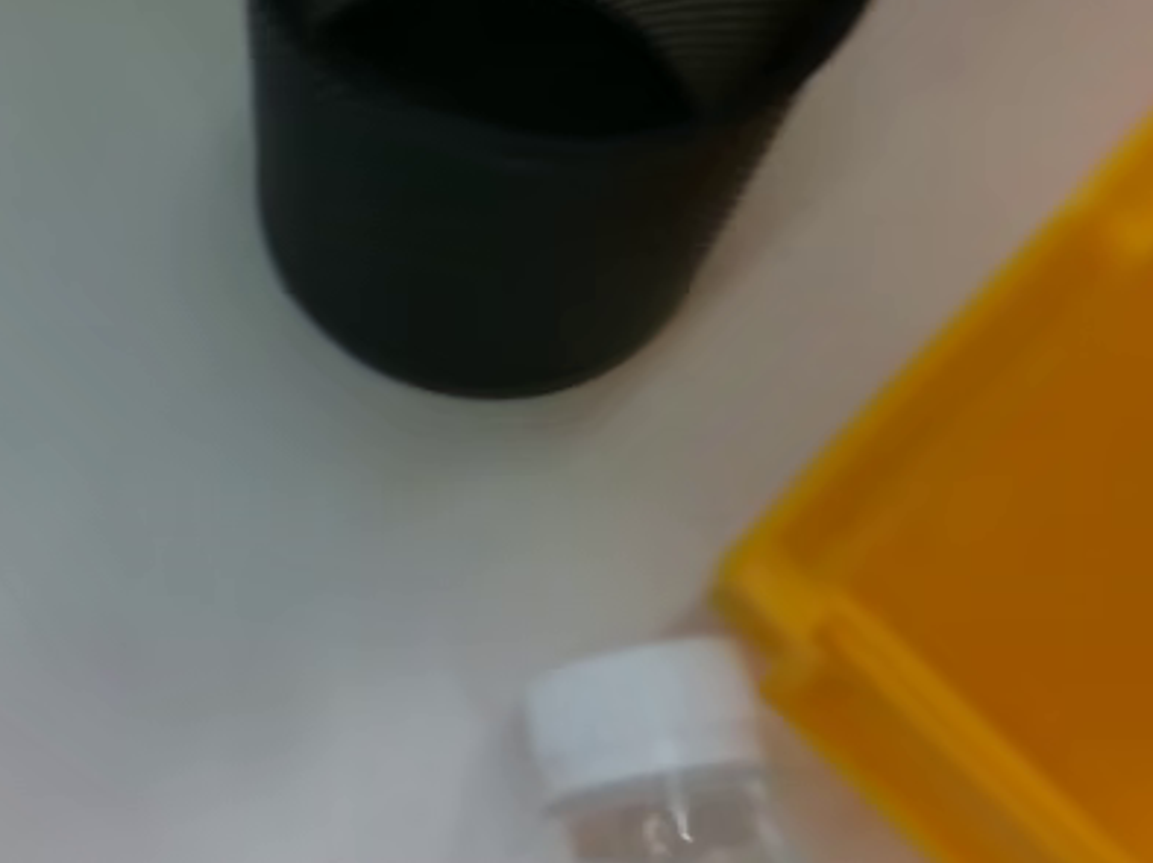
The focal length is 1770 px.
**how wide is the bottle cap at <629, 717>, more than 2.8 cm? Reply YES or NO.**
NO

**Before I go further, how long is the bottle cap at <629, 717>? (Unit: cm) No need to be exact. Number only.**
3

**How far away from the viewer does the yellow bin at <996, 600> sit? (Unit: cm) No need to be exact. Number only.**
28

